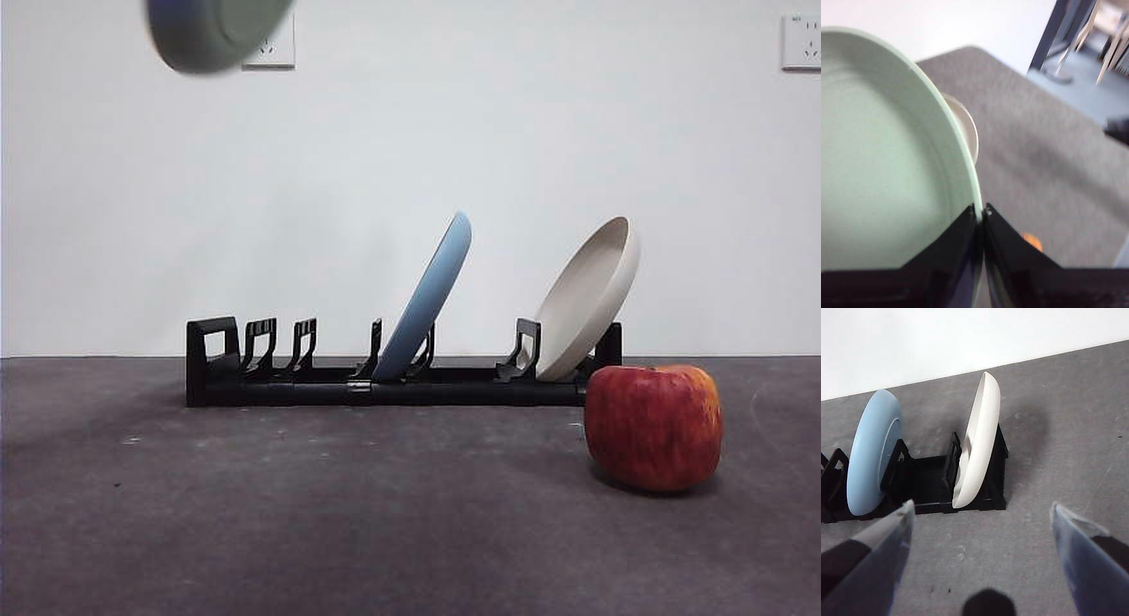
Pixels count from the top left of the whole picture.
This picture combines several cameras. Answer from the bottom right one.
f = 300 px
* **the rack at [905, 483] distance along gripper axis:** 372 mm
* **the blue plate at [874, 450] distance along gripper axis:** 264 mm
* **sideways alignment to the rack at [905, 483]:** left by 139 mm
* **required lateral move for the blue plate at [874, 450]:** left
